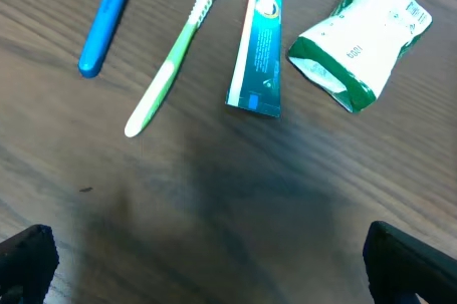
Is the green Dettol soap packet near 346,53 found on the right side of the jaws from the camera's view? Yes.
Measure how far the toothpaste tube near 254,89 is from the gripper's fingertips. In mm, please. 115
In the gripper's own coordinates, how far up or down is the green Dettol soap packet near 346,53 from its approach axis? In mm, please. up 28
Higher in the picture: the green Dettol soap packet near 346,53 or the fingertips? The green Dettol soap packet near 346,53.
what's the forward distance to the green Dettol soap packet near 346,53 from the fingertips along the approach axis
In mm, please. 111
